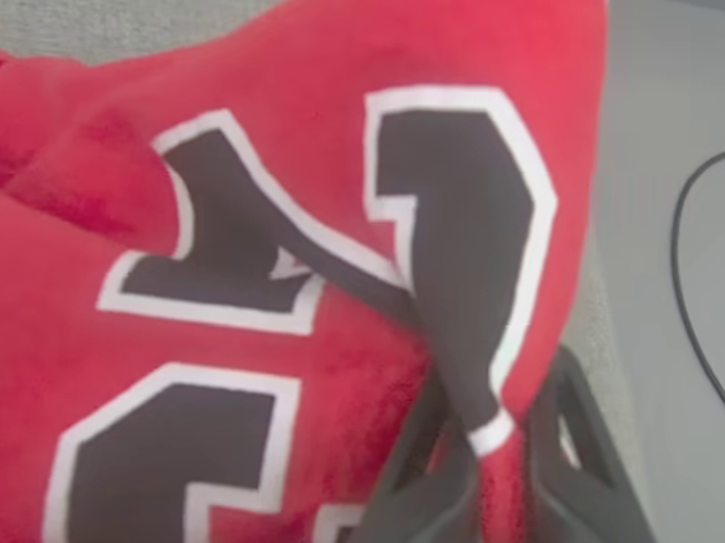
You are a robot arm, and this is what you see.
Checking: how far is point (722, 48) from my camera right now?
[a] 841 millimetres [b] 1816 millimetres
a
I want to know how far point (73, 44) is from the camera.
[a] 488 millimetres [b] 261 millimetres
b
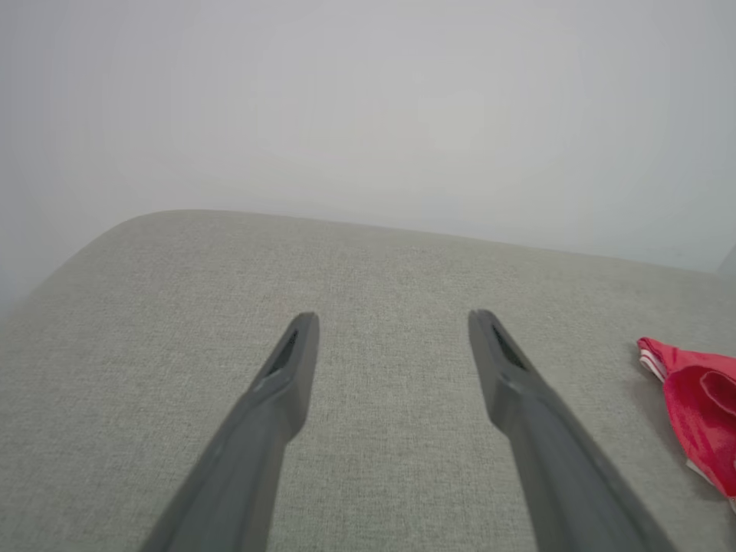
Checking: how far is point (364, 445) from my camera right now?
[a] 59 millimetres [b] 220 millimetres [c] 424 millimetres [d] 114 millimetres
b
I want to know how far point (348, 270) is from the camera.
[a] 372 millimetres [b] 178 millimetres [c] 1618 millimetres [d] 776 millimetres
a
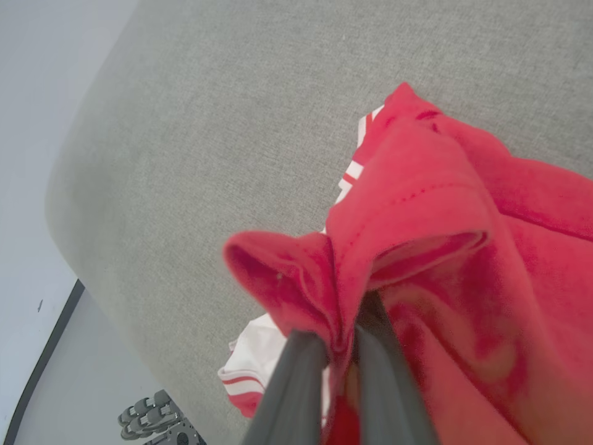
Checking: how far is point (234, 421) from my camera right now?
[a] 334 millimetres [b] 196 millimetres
b
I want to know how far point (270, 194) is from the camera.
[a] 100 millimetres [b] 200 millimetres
b
